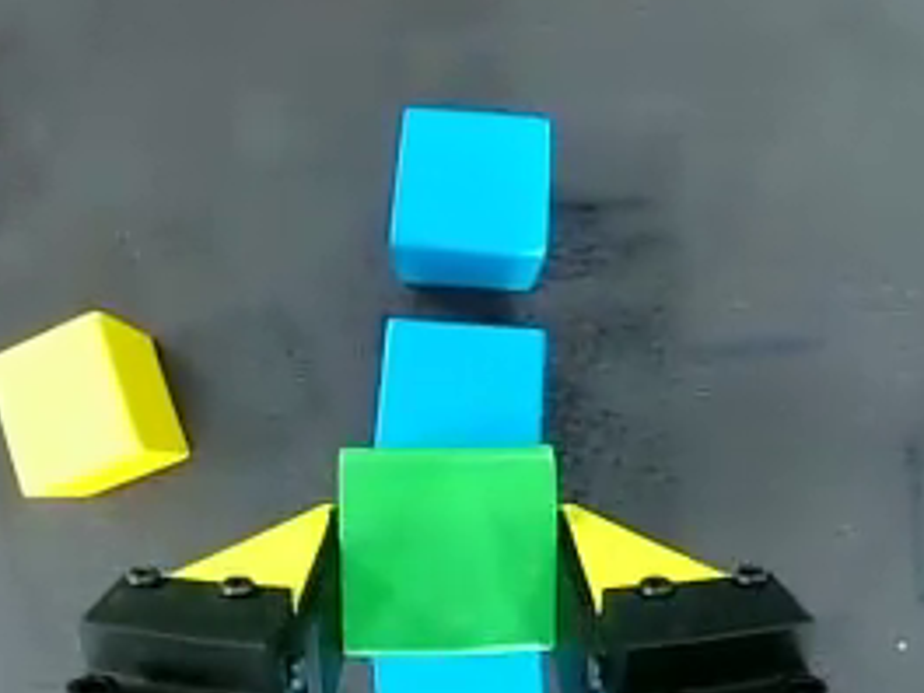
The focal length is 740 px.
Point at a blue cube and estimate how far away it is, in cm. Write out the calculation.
Location: (470, 218)
Edges: (396, 194), (546, 205)
Apparent size = √((546 − 396)² + (205 − 194)²) = 150 px
Physical size ≈ 2.9 cm
Depth = focal length × physical size / apparent size = 740 × 2.9 / 150 = 14.3 cm
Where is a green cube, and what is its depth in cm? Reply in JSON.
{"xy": [446, 533], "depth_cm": 9.6}
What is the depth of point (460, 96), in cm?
18.3
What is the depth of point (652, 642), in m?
0.07
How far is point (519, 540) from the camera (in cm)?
9.6
